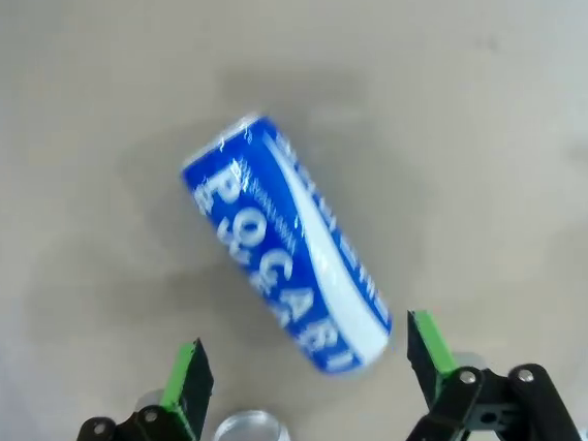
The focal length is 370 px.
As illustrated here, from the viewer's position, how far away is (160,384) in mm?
209

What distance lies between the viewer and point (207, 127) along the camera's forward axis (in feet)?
0.630

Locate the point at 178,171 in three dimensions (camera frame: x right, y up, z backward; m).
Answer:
(-0.062, 0.026, -0.193)

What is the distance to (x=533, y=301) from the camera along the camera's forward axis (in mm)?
266

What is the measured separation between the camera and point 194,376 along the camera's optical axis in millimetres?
122

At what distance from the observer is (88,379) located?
19.9 cm

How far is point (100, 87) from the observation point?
0.577 feet

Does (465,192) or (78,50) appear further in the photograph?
(465,192)

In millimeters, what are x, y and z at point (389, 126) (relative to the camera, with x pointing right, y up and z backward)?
(57, 56, -214)

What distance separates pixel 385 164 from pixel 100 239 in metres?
0.170

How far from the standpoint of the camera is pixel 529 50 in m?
0.228

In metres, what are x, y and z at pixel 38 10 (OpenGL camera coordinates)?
(-0.148, 0.123, -0.158)

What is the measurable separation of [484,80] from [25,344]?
1.152 ft

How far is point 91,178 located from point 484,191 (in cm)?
24.7

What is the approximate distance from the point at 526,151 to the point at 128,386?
0.321 m

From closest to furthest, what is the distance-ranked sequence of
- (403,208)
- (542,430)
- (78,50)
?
(542,430) < (78,50) < (403,208)

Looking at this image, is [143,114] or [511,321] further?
[511,321]

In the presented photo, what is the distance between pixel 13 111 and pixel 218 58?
124 millimetres

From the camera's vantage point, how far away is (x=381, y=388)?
0.803 ft

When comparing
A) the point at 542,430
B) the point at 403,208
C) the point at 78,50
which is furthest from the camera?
the point at 403,208

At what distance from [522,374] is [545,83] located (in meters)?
0.245

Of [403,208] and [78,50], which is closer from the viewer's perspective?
[78,50]

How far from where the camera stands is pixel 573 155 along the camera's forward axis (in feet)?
0.829
